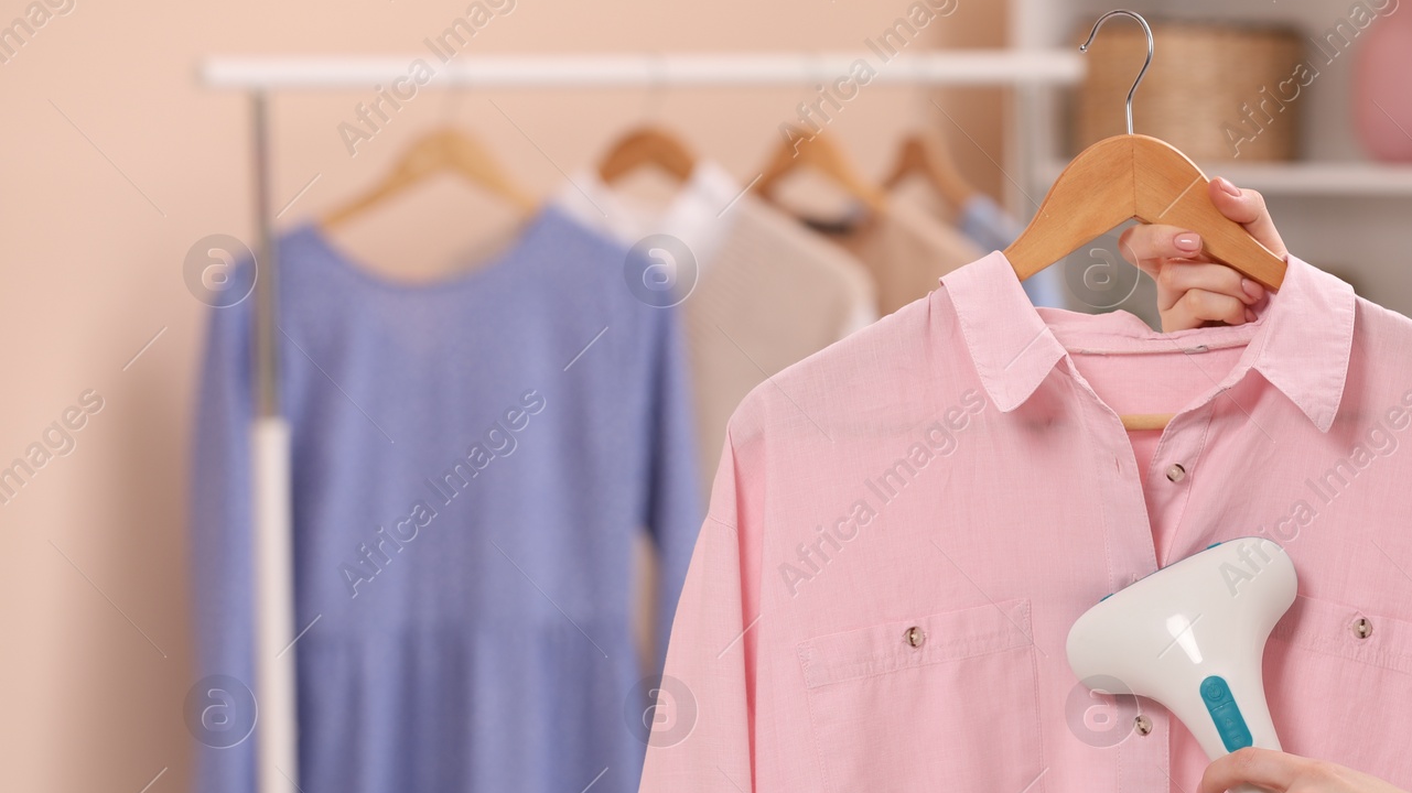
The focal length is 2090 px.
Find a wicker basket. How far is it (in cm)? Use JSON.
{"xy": [1198, 89], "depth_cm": 199.3}
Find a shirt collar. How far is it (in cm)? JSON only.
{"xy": [1269, 350], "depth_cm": 119.1}
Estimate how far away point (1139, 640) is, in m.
1.16
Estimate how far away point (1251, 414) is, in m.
1.21
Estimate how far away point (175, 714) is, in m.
1.69
